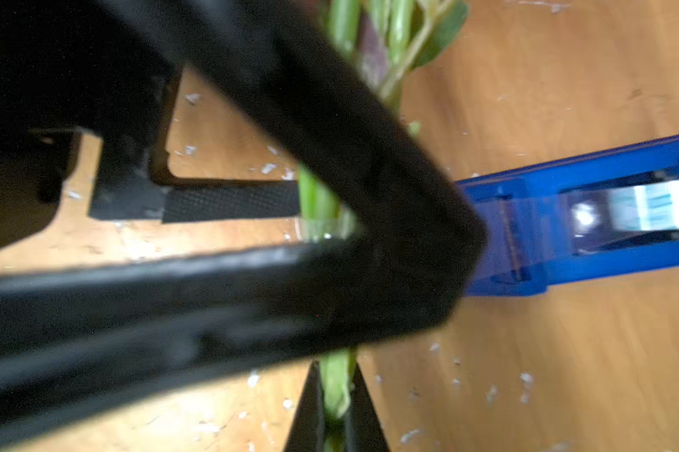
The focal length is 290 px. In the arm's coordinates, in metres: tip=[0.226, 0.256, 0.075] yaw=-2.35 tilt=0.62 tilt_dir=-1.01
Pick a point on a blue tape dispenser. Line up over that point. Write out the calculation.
Blue tape dispenser: pixel (634, 208)
Going straight down, the gripper lands at: (307, 327)
Gap right in the picture ≈ 0.142 m
Gap up in the picture ≈ 0.058 m
Picture right, in the arm's axes = (cos(yaw), sin(yaw)) = (cos(-2.35), sin(-2.35)) = (-0.703, -0.711)
Picture up, in the arm's axes = (-sin(yaw), cos(yaw)) = (0.711, -0.703)
Move = gap right × picture right + gap up × picture up = 0.142 × (-0.703, -0.711) + 0.058 × (0.711, -0.703) = (-0.059, -0.142) m
New position = tip + move = (0.226, 0.256) + (-0.059, -0.142) = (0.167, 0.114) m
Length of the move = √((-0.059)² + (-0.142)²) = 0.154 m
Lined up before moving (within 0.02 m)? 0.154 ≥ 0.02, so no
